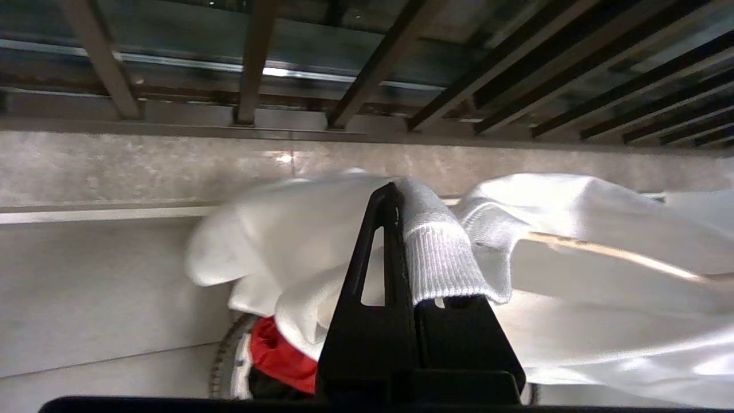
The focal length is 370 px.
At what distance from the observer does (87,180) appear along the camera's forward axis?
0.455 meters

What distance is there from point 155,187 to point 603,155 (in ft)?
3.035

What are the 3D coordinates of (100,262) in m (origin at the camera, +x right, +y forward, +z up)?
(-0.494, 0.691, -0.097)

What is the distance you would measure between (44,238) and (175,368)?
33.0 centimetres

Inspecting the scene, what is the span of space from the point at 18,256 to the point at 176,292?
258 mm

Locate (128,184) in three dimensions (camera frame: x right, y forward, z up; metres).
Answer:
(-0.304, 0.477, 0.033)

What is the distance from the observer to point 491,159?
0.743m

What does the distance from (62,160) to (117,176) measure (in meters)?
0.057

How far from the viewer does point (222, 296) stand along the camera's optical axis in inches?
30.12

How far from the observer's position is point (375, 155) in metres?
0.635

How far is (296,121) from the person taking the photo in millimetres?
534

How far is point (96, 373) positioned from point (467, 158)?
0.779m

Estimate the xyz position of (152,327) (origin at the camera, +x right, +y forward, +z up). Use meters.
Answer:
(-0.406, 0.706, -0.222)

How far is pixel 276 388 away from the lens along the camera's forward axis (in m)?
0.484

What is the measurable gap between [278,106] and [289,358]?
338 millimetres

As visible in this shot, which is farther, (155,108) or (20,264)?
(20,264)

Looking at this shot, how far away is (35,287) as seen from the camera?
0.647 metres

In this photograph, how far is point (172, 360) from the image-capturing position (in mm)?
709

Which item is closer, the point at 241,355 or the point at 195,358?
the point at 241,355

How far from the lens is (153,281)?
721mm

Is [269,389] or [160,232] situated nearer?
[269,389]
